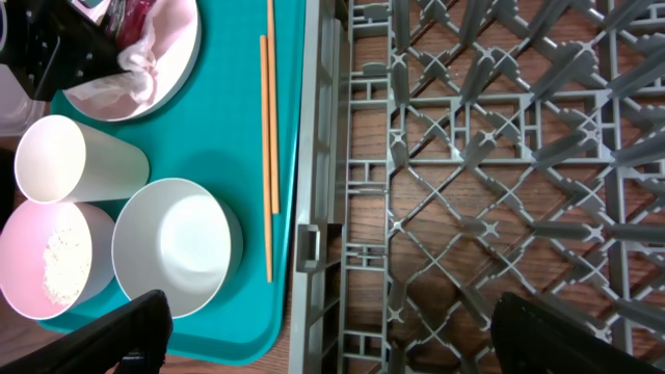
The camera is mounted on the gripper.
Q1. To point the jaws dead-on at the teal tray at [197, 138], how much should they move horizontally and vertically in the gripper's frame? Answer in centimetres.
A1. Shift 13.8 cm left and 2.9 cm down.

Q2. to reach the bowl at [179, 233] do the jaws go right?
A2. no

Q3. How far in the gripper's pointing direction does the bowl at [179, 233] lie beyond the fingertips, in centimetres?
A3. Looks like 21.1 cm.

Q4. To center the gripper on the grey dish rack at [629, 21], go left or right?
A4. That's right.

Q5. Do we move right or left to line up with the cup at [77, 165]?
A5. My answer: left.

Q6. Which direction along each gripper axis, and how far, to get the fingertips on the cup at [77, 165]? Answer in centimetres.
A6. Move 20.9 cm left, 2.8 cm down and 18.4 cm forward.

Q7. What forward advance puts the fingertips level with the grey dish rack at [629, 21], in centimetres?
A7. Looks like 20.0 cm.

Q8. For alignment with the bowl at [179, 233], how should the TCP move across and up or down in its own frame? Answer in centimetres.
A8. Go 15.1 cm left and 11.0 cm down.

